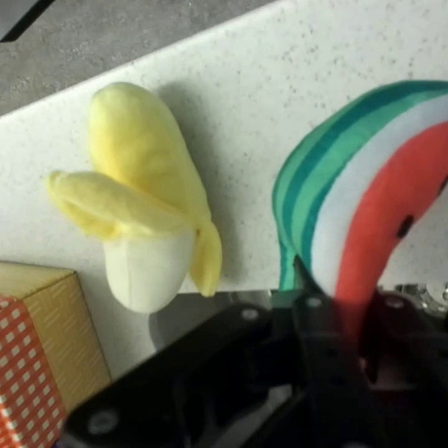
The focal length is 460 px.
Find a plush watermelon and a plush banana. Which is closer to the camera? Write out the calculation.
Plush watermelon: at (367, 170), depth ≈ 12.3 cm
Plush banana: at (135, 203), depth ≈ 21.3 cm
Comparison: 12.3 < 21.3
Closer: plush watermelon
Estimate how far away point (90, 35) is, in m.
1.380
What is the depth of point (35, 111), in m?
0.308
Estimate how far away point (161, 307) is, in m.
0.256
